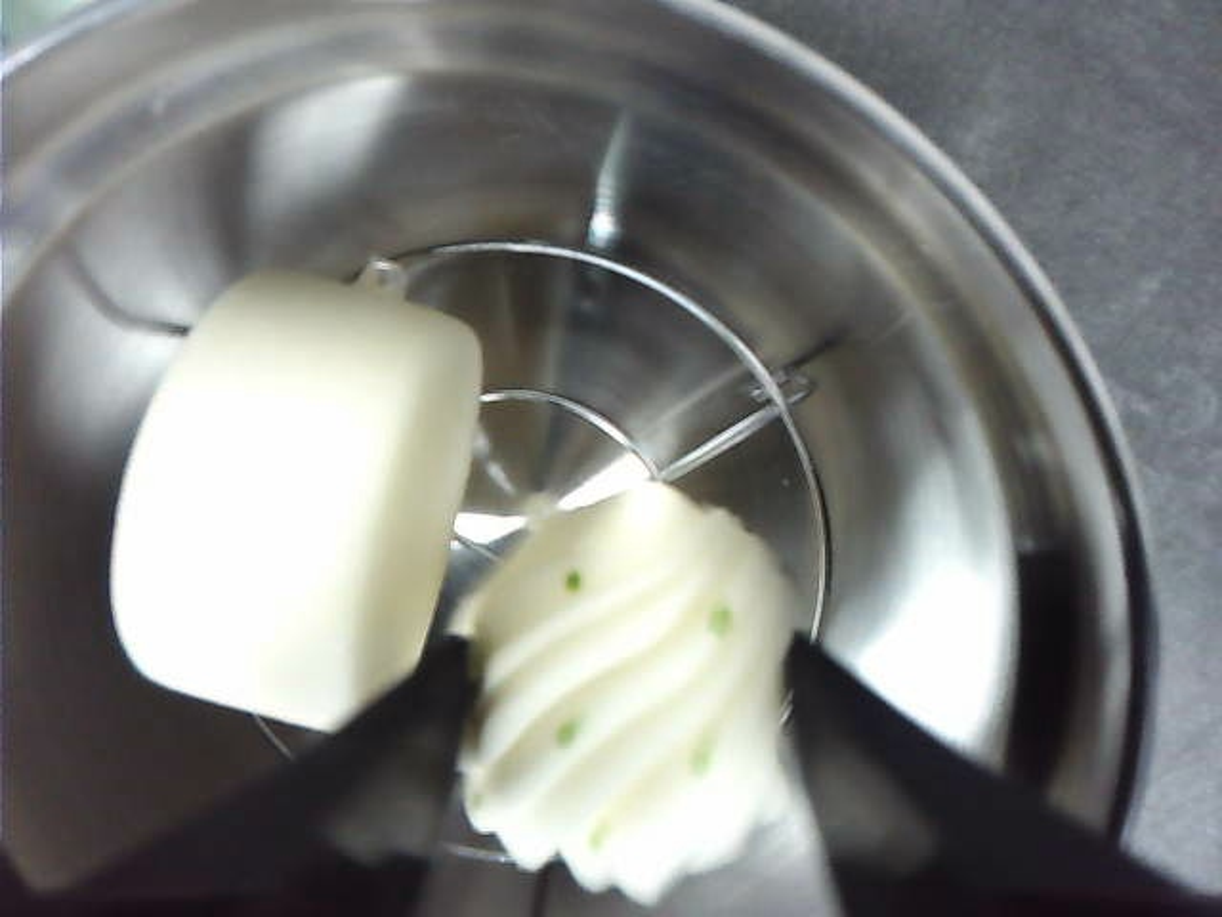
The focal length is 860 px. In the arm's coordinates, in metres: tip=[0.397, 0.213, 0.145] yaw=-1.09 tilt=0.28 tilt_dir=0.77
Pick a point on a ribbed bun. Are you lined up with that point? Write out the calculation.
Ribbed bun: at (631, 715)
Going straight down, the gripper lands at: (633, 662)
Gap right in the picture ≈ 0.001 m
Gap up in the picture ≈ -0.003 m
Picture right, in the arm's axes = (cos(yaw), sin(yaw)) = (cos(-1.09), sin(-1.09)) = (0.462, -0.887)
Picture up, in the arm's axes = (-sin(yaw), cos(yaw)) = (0.887, 0.462)
Move = gap right · picture right + gap up · picture up = 0.001 · (0.462, -0.887) + (-0.003) · (0.887, 0.462) = (-0.002, -0.002) m
New position = tip + move = (0.397, 0.213) + (-0.002, -0.002) = (0.395, 0.211) m
Distance to move = √((-0.002)² + (-0.002)²) = 0.003 m
Lined up (within 0.02 m)? 0.003 < 0.02, so yes
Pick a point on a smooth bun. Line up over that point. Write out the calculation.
Smooth bun: at (285, 497)
Going straight down, the gripper lands at: (633, 662)
Gap right in the picture ≈ -0.041 m
Gap up in the picture ≈ 0.026 m
Picture right, in the arm's axes = (cos(yaw), sin(yaw)) = (cos(-1.09), sin(-1.09)) = (0.462, -0.887)
Picture up, in the arm's axes = (-sin(yaw), cos(yaw)) = (0.887, 0.462)
Move = gap right · picture right + gap up · picture up = -0.041 · (0.462, -0.887) + 0.026 · (0.887, 0.462) = (0.004, 0.048) m
New position = tip + move = (0.397, 0.213) + (0.004, 0.048) = (0.401, 0.261) m
Distance to move = √(0.004² + 0.048²) = 0.048 m
Already lined up (within 0.02 m)? 0.048 ≥ 0.02, so no
